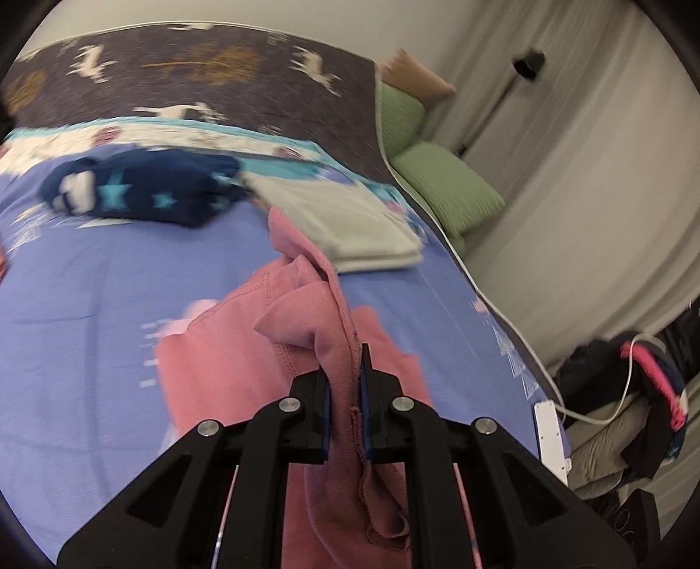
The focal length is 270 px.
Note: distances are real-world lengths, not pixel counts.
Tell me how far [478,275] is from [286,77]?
1.239 m

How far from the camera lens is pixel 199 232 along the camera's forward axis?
305mm

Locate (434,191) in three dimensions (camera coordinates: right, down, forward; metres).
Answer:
(0.366, -0.390, 1.052)

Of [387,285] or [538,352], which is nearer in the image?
[387,285]

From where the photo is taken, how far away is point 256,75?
2.454 feet

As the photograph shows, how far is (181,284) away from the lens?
0.798 ft

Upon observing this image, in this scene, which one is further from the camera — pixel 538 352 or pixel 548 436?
pixel 538 352

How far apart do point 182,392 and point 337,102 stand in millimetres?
1152

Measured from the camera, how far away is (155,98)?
540 mm

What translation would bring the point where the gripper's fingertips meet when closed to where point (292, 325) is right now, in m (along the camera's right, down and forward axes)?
(-0.024, -0.017, -0.015)

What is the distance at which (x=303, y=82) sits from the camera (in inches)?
33.50

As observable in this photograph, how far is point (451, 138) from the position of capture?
4.041 ft

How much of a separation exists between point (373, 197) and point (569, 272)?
0.948 meters

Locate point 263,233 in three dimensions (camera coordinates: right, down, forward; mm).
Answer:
(-115, -70, 351)

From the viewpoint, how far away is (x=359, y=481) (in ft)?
0.299

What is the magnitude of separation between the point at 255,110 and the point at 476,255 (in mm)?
1152

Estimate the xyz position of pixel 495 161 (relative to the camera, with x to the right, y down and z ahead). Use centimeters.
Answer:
(69.3, -57.8, 103.6)

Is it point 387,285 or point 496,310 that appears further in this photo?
point 496,310

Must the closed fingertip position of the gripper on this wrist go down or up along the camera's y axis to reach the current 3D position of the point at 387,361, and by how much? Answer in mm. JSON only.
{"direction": "down", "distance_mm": 45}

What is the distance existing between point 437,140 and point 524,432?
1.438m

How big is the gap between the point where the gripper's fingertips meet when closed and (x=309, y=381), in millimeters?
41

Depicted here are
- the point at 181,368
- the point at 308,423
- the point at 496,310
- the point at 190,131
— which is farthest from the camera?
the point at 496,310

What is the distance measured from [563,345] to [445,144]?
1.176 metres

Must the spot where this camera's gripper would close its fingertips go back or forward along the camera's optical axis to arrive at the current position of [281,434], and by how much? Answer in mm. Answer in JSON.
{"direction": "back", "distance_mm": 66}

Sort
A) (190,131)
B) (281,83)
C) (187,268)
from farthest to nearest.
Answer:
(281,83)
(190,131)
(187,268)

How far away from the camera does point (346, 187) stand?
502 mm

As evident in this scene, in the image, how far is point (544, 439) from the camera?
33.3cm
